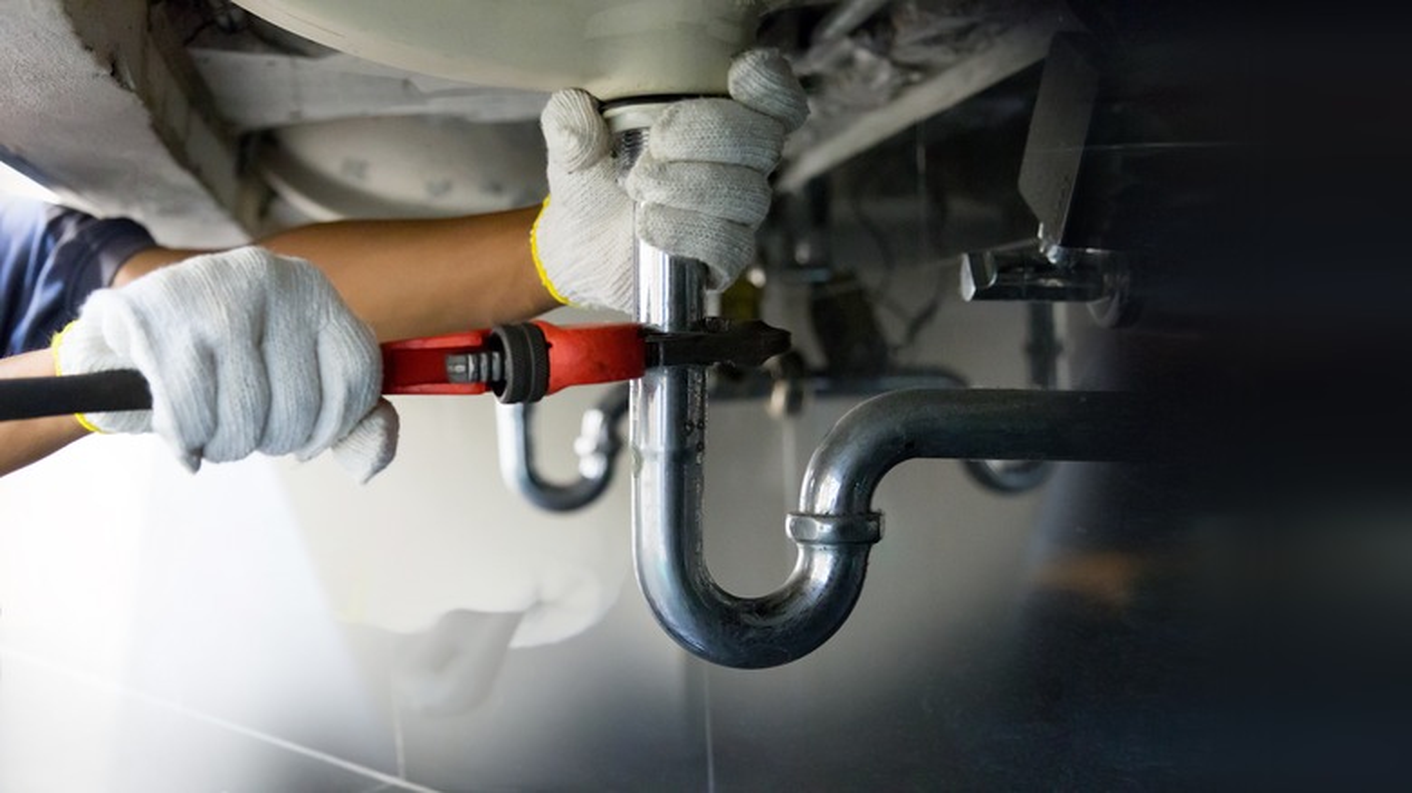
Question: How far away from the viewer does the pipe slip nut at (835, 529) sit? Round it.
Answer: About 32 inches.

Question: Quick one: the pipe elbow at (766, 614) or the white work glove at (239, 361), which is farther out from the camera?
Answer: The pipe elbow.

